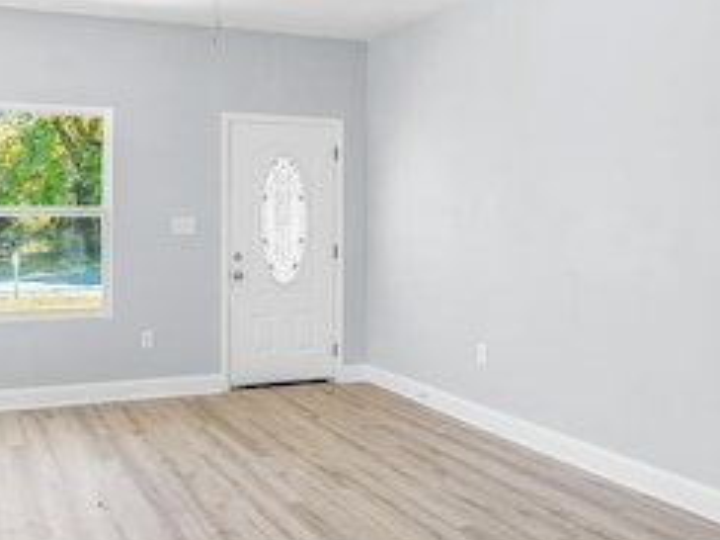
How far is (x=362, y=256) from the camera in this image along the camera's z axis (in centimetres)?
605

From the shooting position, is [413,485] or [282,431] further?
[282,431]

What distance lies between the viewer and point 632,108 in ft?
13.3

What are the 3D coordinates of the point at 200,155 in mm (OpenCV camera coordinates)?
(-1208, -845, 5246)

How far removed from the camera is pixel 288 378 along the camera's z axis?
5.76m

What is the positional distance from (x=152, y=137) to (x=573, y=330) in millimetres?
2926

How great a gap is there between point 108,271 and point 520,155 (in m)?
2.77

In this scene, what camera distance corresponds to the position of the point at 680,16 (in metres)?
3.80

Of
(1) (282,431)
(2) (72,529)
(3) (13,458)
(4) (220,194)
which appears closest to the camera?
(2) (72,529)

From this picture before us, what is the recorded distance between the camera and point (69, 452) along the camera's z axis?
3866mm

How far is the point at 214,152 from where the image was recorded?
5.31m

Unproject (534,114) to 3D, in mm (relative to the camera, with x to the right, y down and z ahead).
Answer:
(931, -921, 4594)

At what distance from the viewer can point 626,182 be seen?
4.11 meters

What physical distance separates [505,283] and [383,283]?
1234mm

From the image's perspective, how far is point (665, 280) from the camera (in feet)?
13.0

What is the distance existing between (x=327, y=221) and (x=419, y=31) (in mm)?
1561

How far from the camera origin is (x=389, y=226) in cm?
580

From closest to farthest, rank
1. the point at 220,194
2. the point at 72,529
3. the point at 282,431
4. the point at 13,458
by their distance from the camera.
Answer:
the point at 72,529 → the point at 13,458 → the point at 282,431 → the point at 220,194

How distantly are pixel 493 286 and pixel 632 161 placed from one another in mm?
1196

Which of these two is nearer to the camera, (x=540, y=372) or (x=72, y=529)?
(x=72, y=529)

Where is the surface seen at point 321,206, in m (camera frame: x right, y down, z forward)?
(-0.37, -0.51, 5.87)

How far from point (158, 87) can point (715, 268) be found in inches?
136

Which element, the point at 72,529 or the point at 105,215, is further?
the point at 105,215
